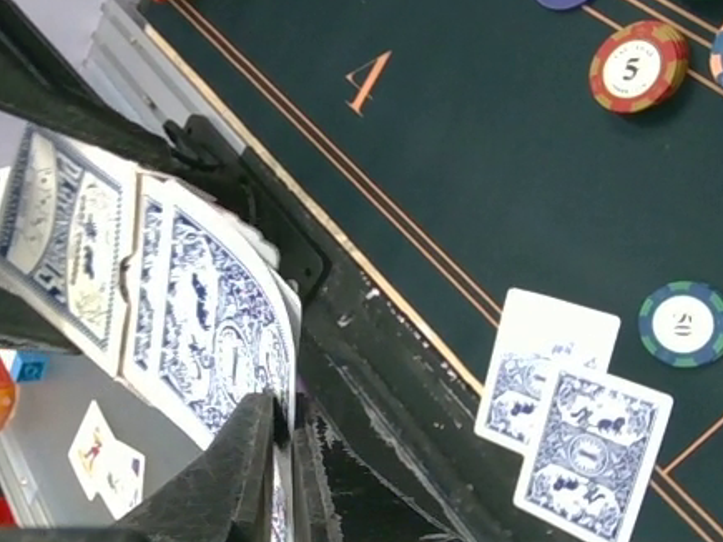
what sideways move puts the gripper in line with the blue-backed card located at [600, 418]? In centimeters, please. Roughly is fine. Use signs: + is right.
16
How far does the TCP still need to travel forward to reach the level of the blue-backed card located at [600, 418]? In centimeters, please. Roughly is fine.
13
